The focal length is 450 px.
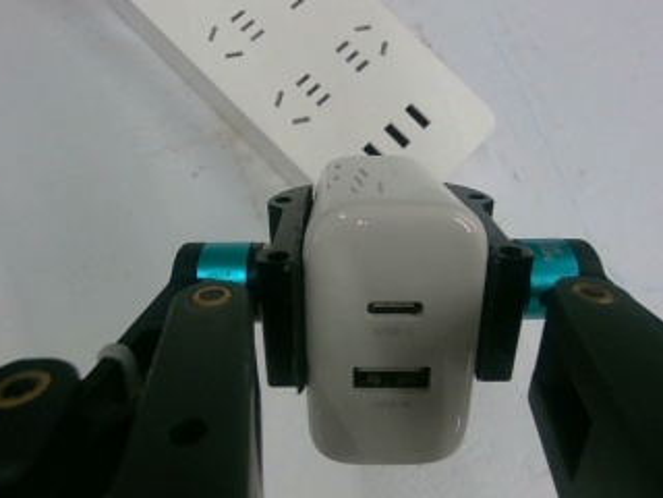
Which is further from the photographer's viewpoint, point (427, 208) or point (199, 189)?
point (199, 189)

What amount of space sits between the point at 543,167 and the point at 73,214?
0.236 meters

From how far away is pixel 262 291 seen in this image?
0.277 feet

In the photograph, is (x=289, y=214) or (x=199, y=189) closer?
(x=289, y=214)

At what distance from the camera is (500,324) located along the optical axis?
87 millimetres

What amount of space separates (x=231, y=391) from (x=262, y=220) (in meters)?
0.165

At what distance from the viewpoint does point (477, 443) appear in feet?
0.687

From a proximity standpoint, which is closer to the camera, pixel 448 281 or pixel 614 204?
pixel 448 281

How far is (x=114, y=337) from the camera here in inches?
7.86

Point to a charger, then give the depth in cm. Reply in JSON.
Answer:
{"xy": [394, 320], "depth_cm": 8.3}

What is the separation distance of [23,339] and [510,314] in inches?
7.92

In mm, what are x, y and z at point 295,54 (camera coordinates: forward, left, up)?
(202, 16, 87)

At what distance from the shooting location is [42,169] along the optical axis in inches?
8.22

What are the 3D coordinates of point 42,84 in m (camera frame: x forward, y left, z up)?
(0.216, 0.138, 0.079)

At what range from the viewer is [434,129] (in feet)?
0.666

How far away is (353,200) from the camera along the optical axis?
0.081 m

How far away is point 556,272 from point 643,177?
8.28 inches

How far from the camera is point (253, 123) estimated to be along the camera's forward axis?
19.5 cm
